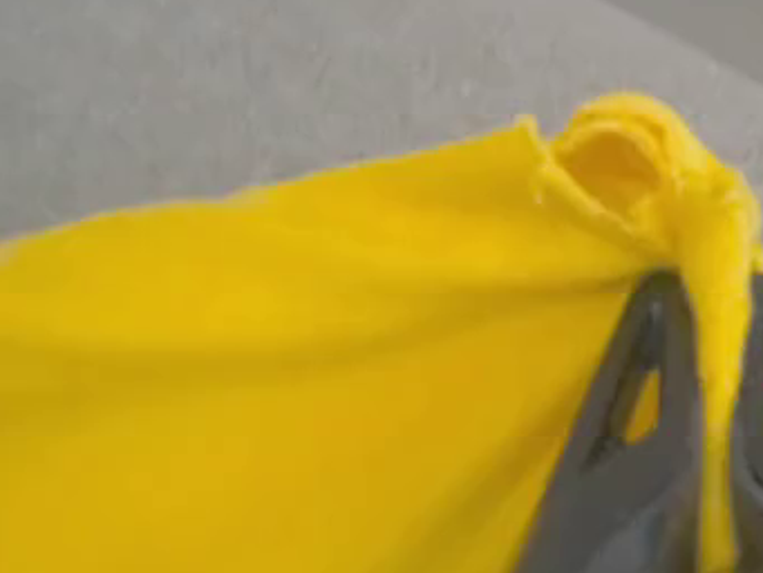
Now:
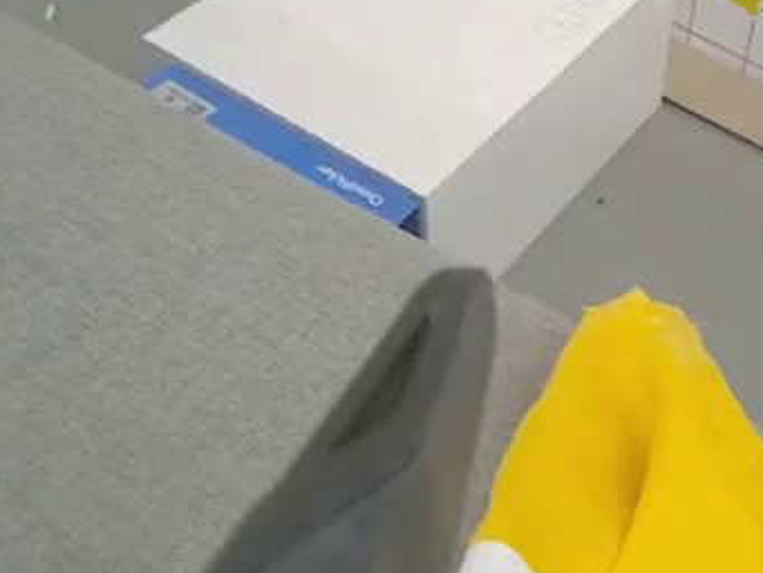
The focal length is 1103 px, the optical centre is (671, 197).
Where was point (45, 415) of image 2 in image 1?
out of view
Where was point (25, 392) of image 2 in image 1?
out of view
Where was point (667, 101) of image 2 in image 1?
out of view
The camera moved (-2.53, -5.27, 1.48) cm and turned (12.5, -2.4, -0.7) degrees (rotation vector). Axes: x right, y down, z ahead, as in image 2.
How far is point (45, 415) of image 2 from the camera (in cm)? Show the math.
Match in image 1: out of view, so can't triangulate
Estimated depth: about 27.1 cm
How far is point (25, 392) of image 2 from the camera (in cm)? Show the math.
Match in image 1: out of view, so can't triangulate
Estimated depth: about 27.4 cm
